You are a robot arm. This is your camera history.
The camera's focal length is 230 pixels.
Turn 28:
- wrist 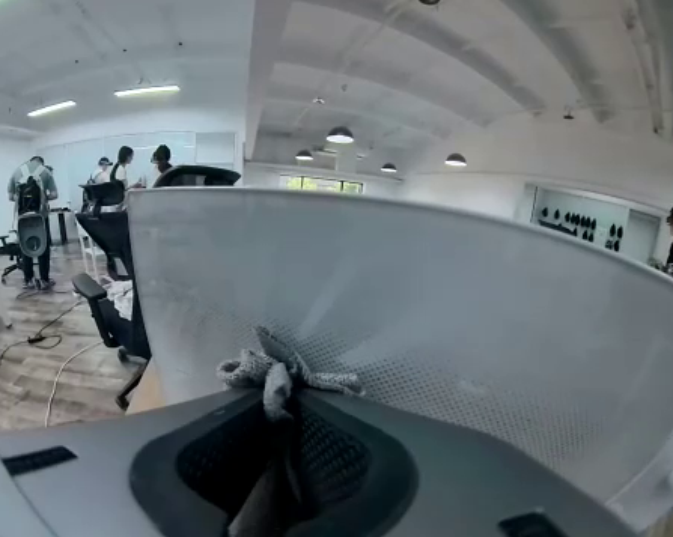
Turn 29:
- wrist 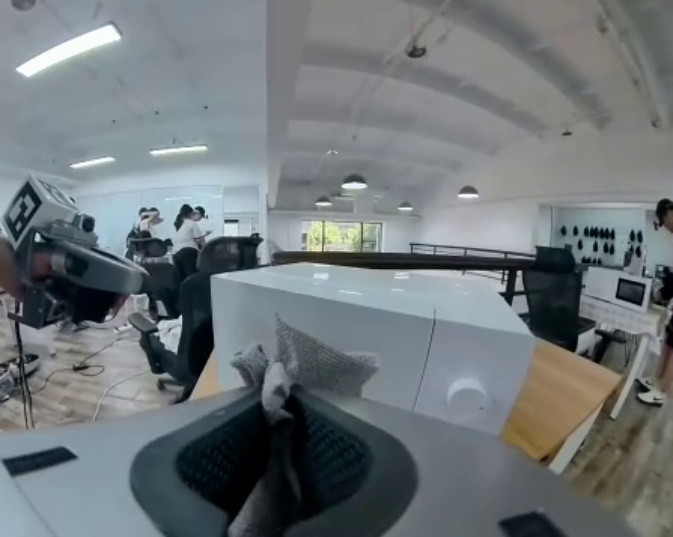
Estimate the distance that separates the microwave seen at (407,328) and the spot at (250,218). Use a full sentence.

Going straight from the microwave seen at (407,328) to the spot at (250,218) covers 582cm.

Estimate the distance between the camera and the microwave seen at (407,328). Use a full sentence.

In this image, the depth of the microwave seen at (407,328) is roughly 24cm.

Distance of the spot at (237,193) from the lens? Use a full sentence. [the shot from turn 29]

The camera sees the spot at (237,193) at a depth of 512cm.

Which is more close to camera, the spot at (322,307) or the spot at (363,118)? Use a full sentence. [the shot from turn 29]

Between the spot at (322,307) and the spot at (363,118), the one more in the foreground is the spot at (322,307).

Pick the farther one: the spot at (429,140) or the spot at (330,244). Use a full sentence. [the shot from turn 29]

Between the spot at (429,140) and the spot at (330,244), the more distant from the lens is the spot at (330,244).

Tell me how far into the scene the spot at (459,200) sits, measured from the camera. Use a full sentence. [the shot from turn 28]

Judging by eye, the spot at (459,200) is 607cm from the camera.

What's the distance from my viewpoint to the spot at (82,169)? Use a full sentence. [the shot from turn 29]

The spot at (82,169) is at a depth of 344cm.

